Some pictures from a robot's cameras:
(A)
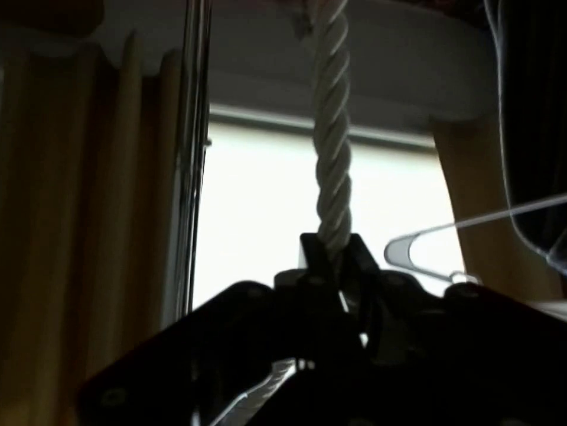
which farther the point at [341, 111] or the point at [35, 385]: point at [35, 385]
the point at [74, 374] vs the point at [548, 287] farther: point at [548, 287]
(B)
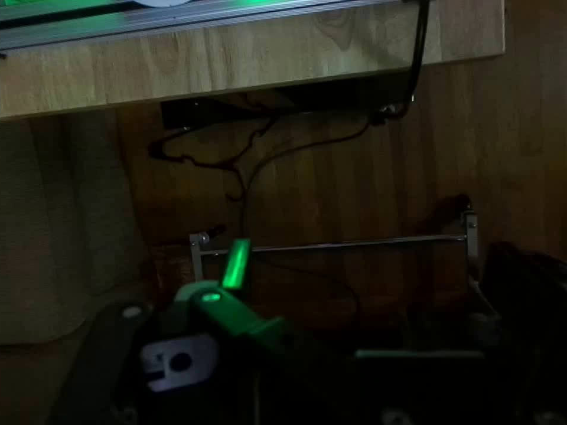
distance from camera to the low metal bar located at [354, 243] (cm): 115
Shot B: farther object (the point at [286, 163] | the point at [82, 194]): point at [286, 163]
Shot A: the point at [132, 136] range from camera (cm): 112
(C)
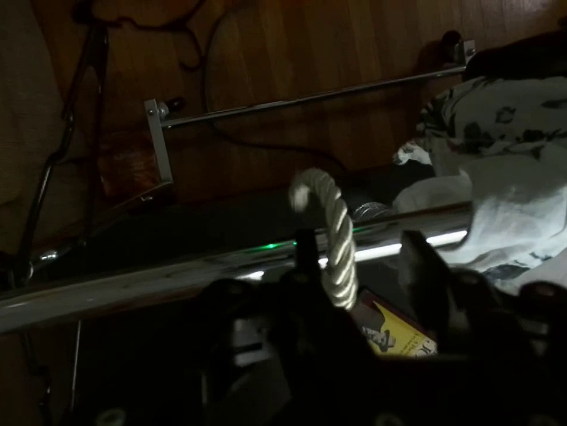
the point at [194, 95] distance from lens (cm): 102
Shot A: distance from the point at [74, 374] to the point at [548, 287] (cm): 144
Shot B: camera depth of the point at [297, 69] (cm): 47
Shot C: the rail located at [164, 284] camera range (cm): 21
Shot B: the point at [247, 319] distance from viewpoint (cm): 10
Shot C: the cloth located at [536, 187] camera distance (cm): 22
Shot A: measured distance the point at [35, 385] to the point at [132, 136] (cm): 64
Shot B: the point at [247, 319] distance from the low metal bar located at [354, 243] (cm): 107
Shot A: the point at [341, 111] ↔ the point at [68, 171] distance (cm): 110
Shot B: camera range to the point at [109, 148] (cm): 116
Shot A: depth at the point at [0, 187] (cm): 104
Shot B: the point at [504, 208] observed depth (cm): 113
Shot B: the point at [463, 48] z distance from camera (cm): 46
